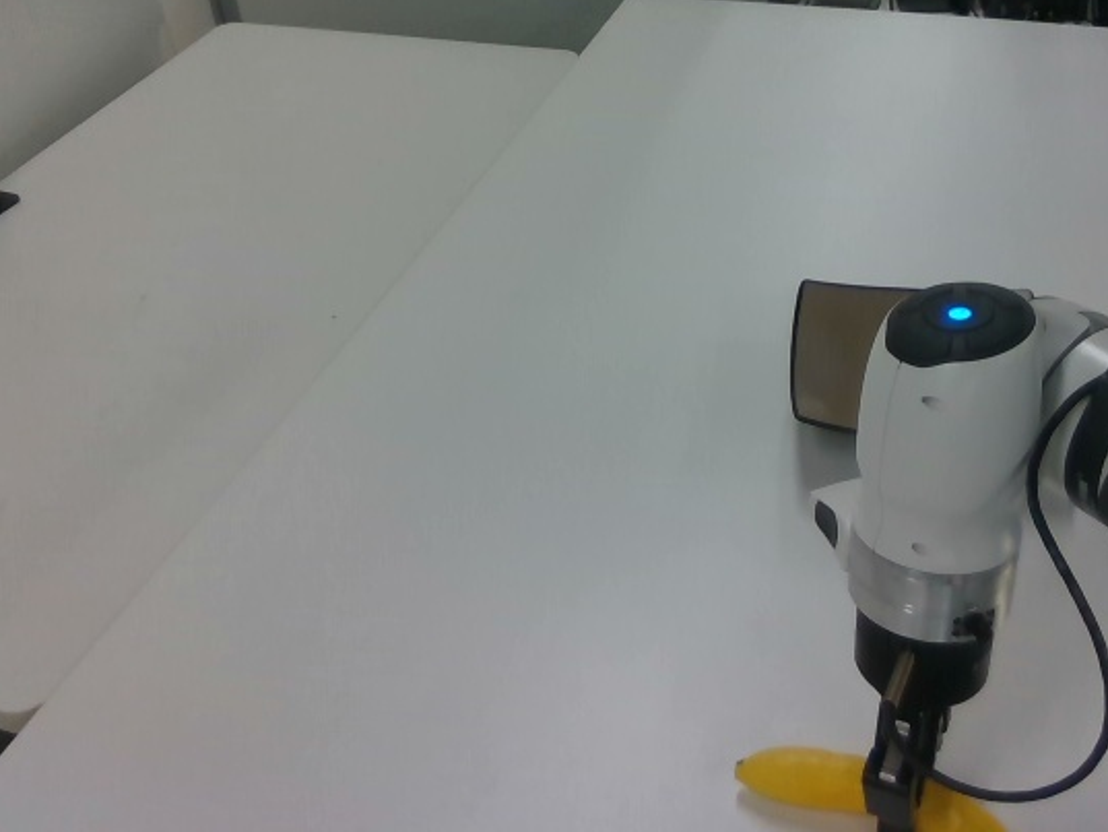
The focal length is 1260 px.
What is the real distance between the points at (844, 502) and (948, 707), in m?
0.12
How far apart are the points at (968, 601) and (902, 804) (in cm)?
13.3
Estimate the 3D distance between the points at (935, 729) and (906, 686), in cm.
5.0
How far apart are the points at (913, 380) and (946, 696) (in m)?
0.20
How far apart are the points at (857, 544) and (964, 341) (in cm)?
13.8
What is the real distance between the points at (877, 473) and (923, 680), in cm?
13.2
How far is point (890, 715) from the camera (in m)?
0.71
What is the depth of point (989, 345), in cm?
59.3
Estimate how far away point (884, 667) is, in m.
0.70
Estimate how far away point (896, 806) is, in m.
0.70
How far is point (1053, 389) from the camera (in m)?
0.64
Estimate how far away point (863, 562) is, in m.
0.67
